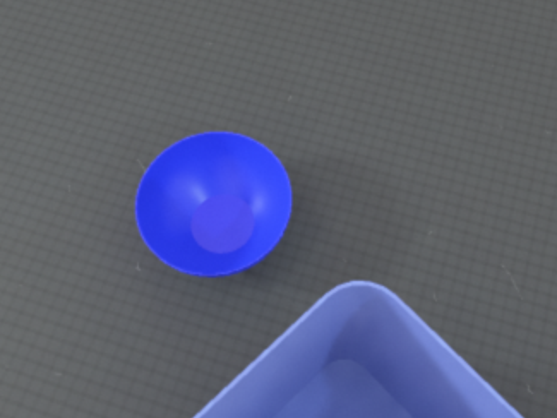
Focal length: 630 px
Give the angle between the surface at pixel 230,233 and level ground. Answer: 0°
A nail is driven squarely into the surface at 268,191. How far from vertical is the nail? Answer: 49°
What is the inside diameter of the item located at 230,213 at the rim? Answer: 0.14 m
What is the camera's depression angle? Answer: 67°
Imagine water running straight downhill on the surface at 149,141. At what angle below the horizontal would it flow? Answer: 0°
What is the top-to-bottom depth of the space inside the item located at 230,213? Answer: 0.06 m
